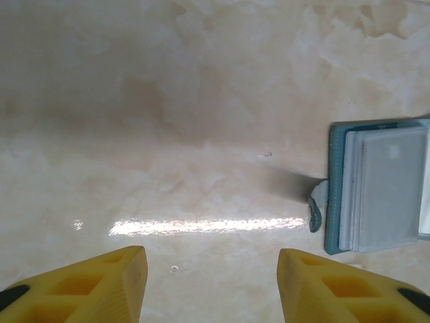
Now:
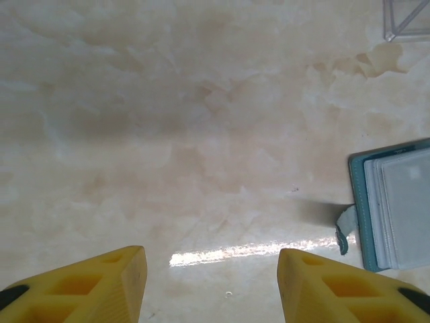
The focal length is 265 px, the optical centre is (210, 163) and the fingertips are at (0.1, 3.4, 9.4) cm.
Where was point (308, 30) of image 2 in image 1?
out of view
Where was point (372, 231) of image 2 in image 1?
[340, 210]
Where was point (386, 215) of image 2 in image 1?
[358, 195]
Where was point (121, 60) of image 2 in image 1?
out of view
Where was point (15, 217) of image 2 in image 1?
out of view
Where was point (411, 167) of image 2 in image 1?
[392, 145]
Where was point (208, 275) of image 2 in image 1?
[153, 245]
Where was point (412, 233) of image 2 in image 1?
[379, 216]
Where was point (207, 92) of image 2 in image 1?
[181, 12]
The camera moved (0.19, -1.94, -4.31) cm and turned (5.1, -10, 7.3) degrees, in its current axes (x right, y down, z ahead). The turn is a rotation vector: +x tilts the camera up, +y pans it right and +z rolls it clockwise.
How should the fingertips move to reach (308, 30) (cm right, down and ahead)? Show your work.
In image 1: out of view, so can't triangulate
Depth ≈ 21.0 cm
Right of the camera ≈ 7.9 cm
Down from the camera ≈ -10.7 cm
Offset = (right, down, depth) − fingertips = (7.9, -10.7, 21.0) − (0.1, 3.4, 9.4) = (7.8, -14.1, 11.6) cm
Is that point where the fingertips would close? no
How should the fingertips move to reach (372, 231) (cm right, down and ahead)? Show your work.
In image 1: (340, 210)
Lens distortion: small
Corrected for the turn = (340, 210) rotated by (-5.1, 10, -7.3) degrees = (414, 219)
Shift in x = 414 − 372 = 42 px
Pixels from centre = 414 − 210 = 204 px
Depth = (focal length × move right − pixels from centre × move ahead) / shift = (265 × 0.19 − 204 × (-4.31)) / 42 = (50.35 − (-879.24)) / 42 = 929.59 / 42 = 22.1 cm
Right of the camera ≈ 13.7 cm
Down from the camera ≈ 5.7 cm
Offset = (right, down, depth) − fingertips = (13.7, 5.7, 22.1) − (0.1, 3.4, 9.4) = (13.6, 2.3, 12.7) cm
Is that point where the fingertips would close? no
